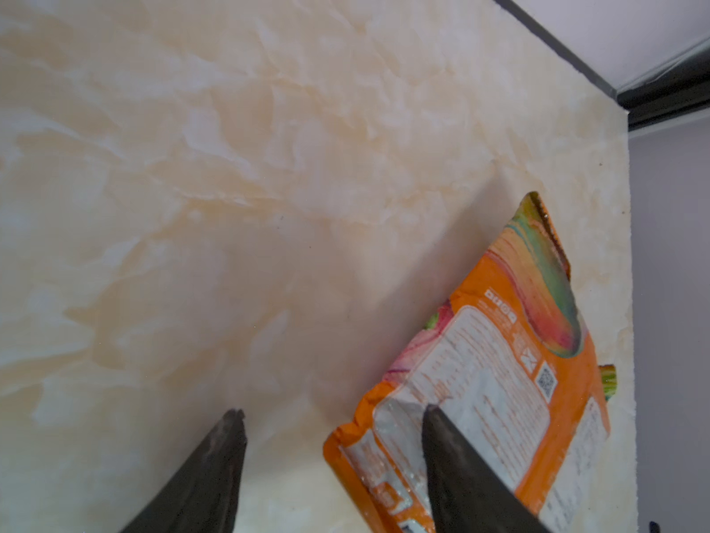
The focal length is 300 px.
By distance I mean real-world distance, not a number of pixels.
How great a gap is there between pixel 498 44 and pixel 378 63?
0.104 m

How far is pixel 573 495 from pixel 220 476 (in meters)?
0.149

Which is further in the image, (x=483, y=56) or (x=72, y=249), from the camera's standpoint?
(x=483, y=56)

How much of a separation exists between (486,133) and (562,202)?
0.089 m

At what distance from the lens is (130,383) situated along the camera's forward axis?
0.084 metres

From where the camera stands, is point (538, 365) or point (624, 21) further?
point (624, 21)

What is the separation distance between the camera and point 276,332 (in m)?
0.109

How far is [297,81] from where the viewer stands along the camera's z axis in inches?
4.58

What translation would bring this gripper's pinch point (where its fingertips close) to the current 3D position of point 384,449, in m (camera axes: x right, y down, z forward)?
(0.016, 0.007, 0.001)

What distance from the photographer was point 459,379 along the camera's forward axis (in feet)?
0.366

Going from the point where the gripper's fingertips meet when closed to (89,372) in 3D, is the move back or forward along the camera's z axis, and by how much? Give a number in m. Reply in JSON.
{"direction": "back", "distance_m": 0.018}

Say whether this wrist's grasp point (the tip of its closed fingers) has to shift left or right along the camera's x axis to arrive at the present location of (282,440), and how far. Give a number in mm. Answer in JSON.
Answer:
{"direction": "left", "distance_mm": 20}

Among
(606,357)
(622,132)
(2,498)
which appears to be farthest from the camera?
(622,132)

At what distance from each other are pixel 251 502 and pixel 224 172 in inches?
4.16

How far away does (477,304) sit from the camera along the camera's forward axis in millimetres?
125

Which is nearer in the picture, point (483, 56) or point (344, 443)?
point (344, 443)

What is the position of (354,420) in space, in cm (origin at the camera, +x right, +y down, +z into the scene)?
(-0.1, 4.6, 9.9)

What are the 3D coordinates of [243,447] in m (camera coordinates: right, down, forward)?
(-0.036, 0.054, 0.094)

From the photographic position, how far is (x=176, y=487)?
0.063 m

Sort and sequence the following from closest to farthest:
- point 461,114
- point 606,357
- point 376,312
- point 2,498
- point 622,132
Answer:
point 2,498, point 376,312, point 461,114, point 606,357, point 622,132

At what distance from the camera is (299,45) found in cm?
11.8

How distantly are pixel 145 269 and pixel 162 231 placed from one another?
12 millimetres

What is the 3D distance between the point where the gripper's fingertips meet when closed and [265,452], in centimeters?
2.9

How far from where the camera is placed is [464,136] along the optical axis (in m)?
0.169

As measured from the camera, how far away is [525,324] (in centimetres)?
13.3

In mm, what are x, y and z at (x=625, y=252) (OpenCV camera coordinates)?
(227, -12, 273)

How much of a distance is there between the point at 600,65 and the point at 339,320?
356 mm
